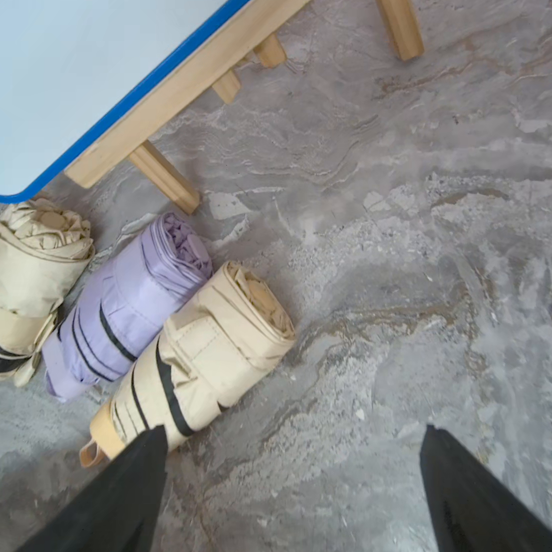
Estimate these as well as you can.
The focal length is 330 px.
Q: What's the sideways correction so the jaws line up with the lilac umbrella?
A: 0.091 metres to the left
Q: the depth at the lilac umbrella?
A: 0.216 metres
